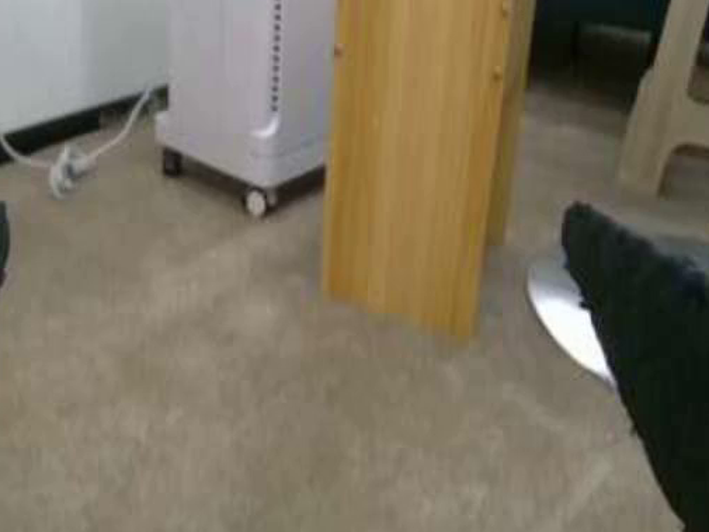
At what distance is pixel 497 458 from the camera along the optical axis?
85.6cm

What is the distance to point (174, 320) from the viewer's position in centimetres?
101.1

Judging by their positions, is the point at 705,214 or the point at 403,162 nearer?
the point at 403,162

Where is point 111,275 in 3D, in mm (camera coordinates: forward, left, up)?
(1098, 404, -12)

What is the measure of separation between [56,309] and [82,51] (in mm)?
761

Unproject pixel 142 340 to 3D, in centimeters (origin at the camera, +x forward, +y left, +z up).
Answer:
(96.1, 30.6, -8.0)

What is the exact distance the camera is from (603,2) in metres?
2.12

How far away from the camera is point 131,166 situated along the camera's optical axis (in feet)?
4.88

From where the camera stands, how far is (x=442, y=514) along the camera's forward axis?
0.77 metres

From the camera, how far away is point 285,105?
1270 millimetres

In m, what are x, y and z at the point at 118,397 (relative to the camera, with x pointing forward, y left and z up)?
(0.853, 0.304, -0.127)

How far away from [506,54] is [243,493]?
0.53 meters

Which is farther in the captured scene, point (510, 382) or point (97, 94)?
point (97, 94)

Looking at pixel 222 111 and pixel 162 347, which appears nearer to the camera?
pixel 162 347

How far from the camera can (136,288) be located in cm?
107.3

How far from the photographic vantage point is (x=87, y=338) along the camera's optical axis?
0.94 m

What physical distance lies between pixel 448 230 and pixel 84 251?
617 millimetres

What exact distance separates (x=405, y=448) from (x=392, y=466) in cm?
3.6

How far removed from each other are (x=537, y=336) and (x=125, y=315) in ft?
2.03

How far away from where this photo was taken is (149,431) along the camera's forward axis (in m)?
0.81

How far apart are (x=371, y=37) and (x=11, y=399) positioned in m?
0.61
